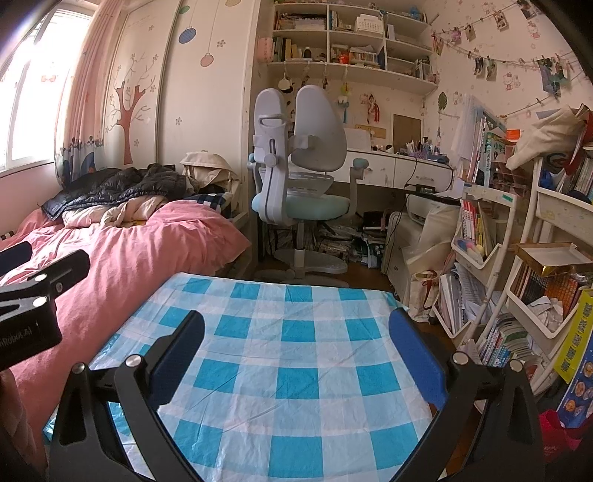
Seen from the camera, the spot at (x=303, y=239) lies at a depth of one hundred six centimetres.
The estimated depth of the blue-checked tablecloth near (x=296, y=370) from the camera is twenty-nine centimetres.
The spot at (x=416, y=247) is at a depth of ninety-two centimetres.
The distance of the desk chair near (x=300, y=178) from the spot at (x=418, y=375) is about eighty centimetres.
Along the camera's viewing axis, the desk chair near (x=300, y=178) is eighty-one centimetres out.
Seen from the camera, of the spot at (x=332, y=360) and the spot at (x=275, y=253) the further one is the spot at (x=275, y=253).
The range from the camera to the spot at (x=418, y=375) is seven centimetres.
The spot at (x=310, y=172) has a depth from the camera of eighty-one centimetres.
